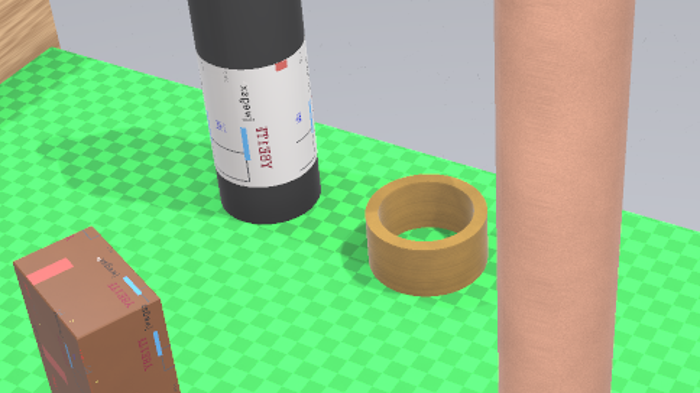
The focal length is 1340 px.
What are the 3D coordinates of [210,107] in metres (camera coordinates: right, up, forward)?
(-0.113, 0.072, 1.086)

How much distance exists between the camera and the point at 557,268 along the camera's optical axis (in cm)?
44.5

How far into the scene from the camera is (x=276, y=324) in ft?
3.406

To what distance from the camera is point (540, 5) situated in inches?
15.23

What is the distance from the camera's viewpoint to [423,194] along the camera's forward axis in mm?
1097

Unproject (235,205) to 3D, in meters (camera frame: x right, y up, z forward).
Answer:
(-0.097, -0.008, 1.136)

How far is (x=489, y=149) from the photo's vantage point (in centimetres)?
239.0

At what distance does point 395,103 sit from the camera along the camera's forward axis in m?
2.527

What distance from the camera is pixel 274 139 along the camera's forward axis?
1085 mm

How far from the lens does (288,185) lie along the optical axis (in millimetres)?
1118

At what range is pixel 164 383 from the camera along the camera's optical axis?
84.9 cm

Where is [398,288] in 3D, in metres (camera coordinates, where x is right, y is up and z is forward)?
(0.038, -0.072, 1.055)
